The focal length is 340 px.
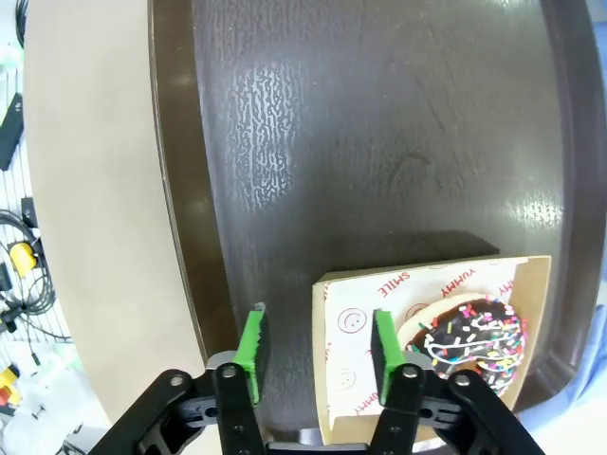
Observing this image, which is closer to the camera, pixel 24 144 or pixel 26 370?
pixel 24 144

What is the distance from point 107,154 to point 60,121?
3.72 inches

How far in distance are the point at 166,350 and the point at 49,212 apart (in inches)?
10.09

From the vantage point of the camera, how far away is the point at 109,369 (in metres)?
0.446

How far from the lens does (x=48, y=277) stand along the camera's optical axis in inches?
21.34

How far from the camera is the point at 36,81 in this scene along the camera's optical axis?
1.116 feet

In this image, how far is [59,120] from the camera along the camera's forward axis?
14.08 inches

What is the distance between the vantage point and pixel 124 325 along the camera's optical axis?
0.429 m

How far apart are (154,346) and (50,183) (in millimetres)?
272

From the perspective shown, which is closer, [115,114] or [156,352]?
[115,114]

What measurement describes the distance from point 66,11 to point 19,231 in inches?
16.82

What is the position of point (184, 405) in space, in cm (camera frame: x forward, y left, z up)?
(9.0, 3.6, -5.1)

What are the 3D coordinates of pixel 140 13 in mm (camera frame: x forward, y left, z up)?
(333, 205, 277)

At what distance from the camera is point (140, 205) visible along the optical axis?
392mm

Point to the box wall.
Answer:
(320, 341)

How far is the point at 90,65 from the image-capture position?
0.345 m

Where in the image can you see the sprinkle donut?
(476,346)

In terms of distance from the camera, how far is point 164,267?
0.412m

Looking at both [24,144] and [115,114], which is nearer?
[115,114]
